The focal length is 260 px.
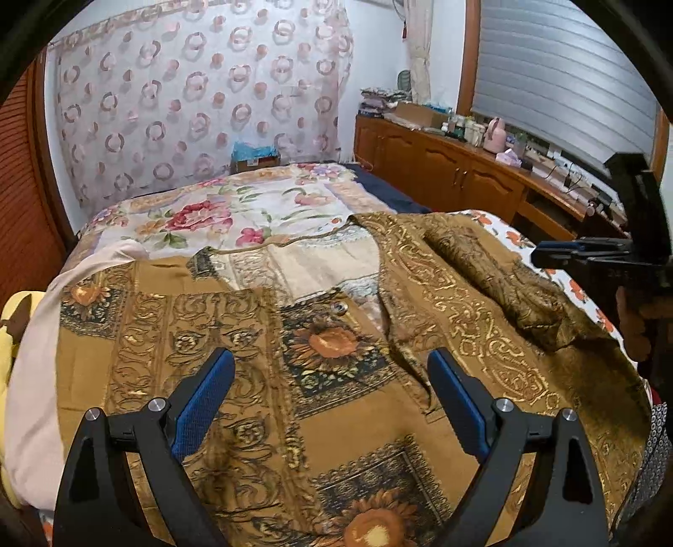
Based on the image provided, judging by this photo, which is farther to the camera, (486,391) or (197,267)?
(197,267)

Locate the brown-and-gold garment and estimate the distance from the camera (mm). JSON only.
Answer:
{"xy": [337, 379], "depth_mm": 155}

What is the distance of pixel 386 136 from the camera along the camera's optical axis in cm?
156.1

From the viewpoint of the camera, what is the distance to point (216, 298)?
0.194 m

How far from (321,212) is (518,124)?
1.422m

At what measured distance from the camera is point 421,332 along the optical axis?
181 mm

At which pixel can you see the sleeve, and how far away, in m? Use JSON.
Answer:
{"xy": [496, 278], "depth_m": 0.232}

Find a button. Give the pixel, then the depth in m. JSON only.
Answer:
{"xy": [339, 308], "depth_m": 0.199}

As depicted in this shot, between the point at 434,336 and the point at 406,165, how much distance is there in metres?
1.593

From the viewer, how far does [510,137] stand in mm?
1096

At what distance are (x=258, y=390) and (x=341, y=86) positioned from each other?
205.7 centimetres

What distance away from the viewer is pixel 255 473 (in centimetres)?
10.4

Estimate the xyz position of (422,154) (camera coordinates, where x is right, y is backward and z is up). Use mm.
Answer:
(554, -1359, 778)

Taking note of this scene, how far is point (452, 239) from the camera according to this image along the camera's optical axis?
28.4cm

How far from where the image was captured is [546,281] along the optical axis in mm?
220

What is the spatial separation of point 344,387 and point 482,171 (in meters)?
1.332

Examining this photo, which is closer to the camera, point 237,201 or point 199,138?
point 237,201

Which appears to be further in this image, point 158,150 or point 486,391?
point 158,150

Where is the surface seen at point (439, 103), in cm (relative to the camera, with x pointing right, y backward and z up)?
(79.7, -143.7, 131.4)

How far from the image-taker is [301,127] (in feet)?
5.323
